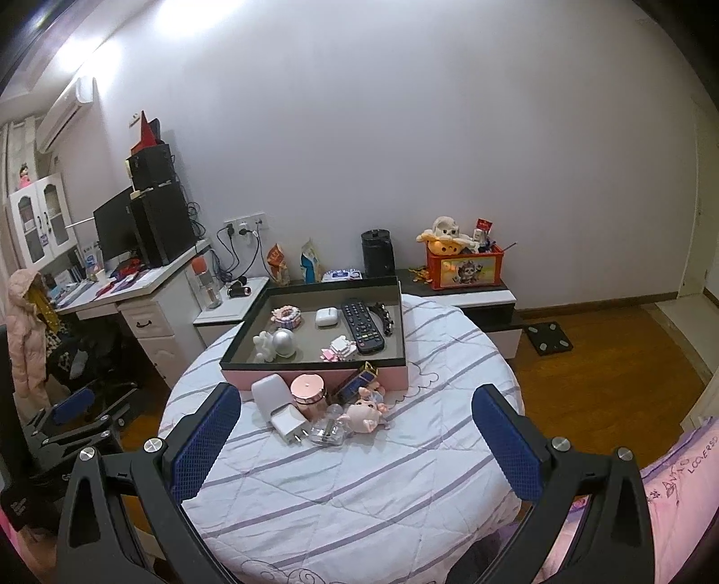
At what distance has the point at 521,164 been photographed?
1.043 meters

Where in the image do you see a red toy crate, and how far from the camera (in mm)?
[462, 264], 1105 mm

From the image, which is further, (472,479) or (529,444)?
(472,479)

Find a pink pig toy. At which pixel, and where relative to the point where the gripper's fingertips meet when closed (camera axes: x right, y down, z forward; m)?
[366,416], offset (0.013, 0.089, 0.176)

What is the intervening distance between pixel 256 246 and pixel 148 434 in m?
1.252

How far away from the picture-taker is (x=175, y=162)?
112.4 centimetres

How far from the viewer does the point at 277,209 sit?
49.96 inches

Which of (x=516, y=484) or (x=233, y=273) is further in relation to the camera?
(x=233, y=273)

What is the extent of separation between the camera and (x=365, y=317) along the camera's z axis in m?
0.503

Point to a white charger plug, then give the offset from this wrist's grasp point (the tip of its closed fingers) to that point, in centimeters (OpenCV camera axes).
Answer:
(287, 424), offset (-8.7, 11.4, 19.9)

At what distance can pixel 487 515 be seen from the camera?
0.205 m

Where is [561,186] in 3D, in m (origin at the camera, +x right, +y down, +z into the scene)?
(1.099, -0.646, 1.056)

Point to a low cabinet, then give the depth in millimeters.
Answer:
[467,301], 1075 millimeters

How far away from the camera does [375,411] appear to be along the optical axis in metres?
0.314

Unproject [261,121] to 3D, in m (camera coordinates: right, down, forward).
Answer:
(-0.435, -0.873, 1.034)

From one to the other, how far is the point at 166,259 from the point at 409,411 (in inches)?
49.43

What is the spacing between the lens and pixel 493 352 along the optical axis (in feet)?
1.315

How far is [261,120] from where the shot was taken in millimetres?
1029

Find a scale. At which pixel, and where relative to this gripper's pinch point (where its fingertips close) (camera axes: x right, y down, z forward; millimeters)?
(549,337), offset (1132, 135, 1180)

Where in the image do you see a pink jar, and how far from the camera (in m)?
(308, 395), 0.330 m

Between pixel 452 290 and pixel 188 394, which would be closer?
pixel 188 394

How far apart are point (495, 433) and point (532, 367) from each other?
1422mm

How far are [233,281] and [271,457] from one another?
1.310m
